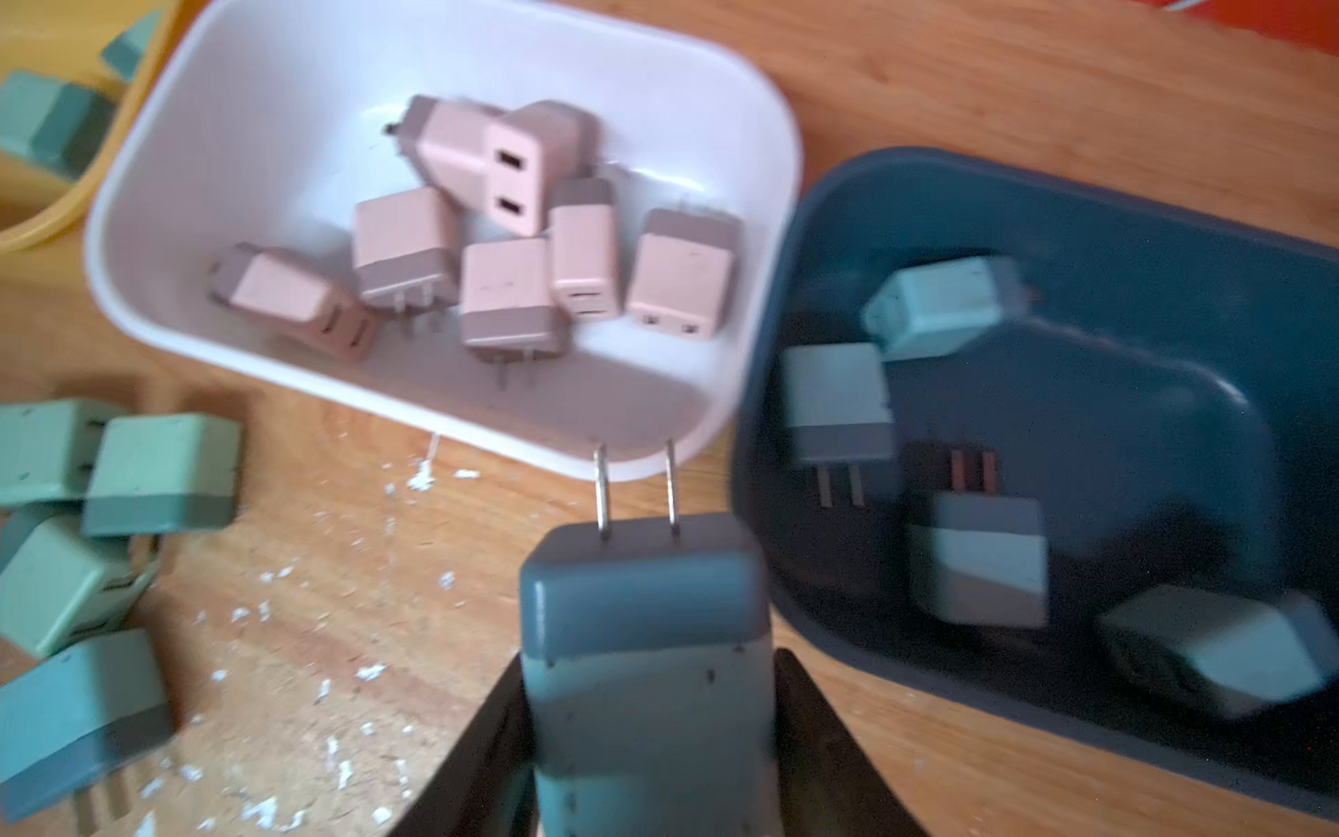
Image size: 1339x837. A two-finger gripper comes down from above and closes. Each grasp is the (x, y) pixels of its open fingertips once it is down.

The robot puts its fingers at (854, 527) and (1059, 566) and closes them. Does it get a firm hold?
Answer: Yes

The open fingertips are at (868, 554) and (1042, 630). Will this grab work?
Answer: No

